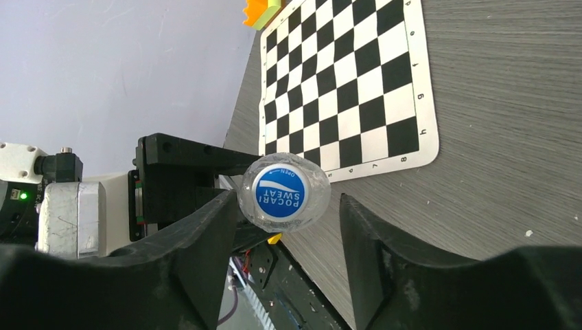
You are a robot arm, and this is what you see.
The gripper's remaining advance to be level with the blue cap is 10mm.
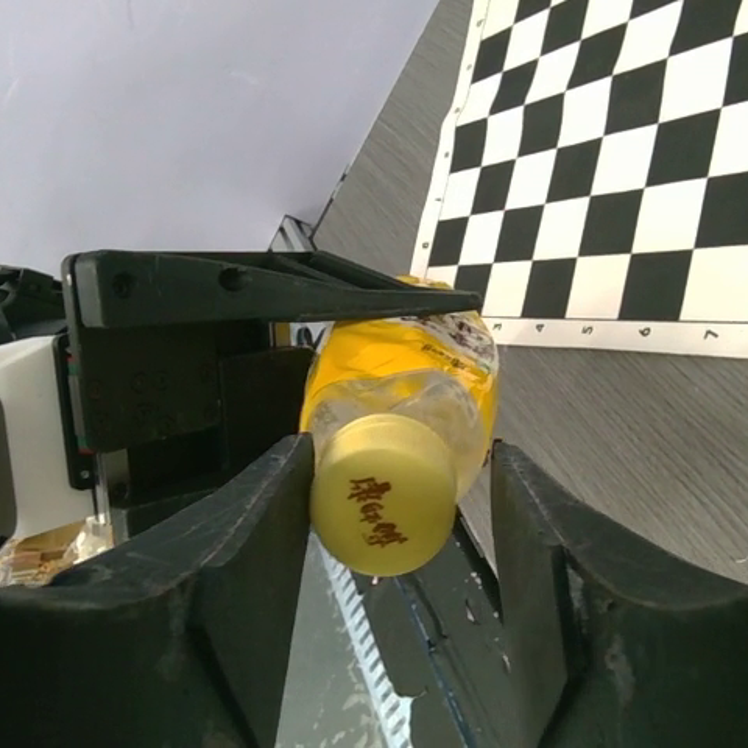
The gripper's remaining advance to be level with the yellow bottle is 18mm.
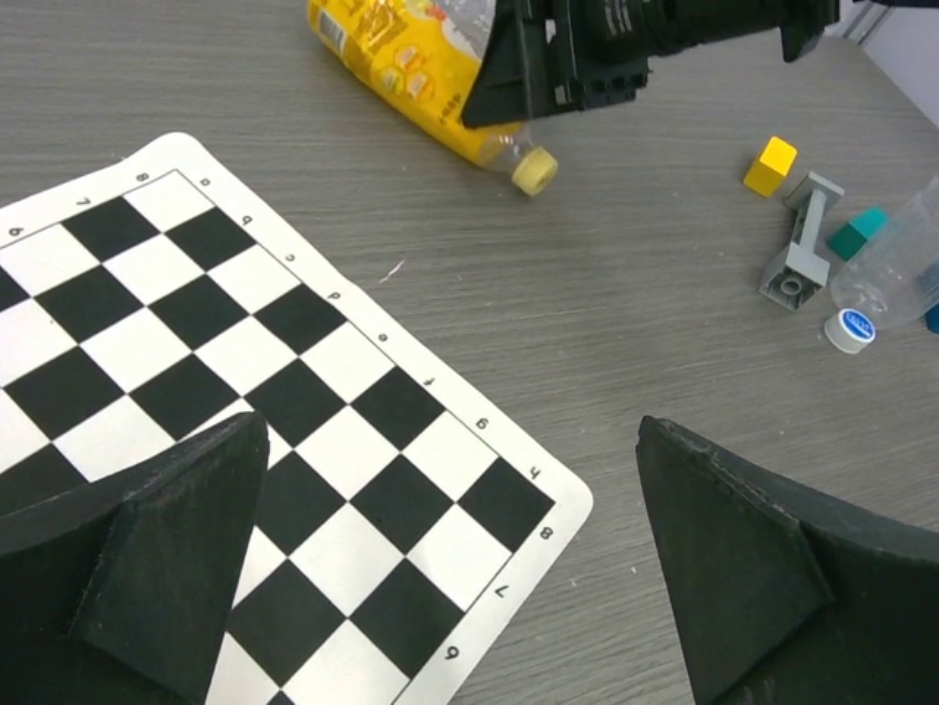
The gripper's remaining advance to be level with the white cap is 217mm.
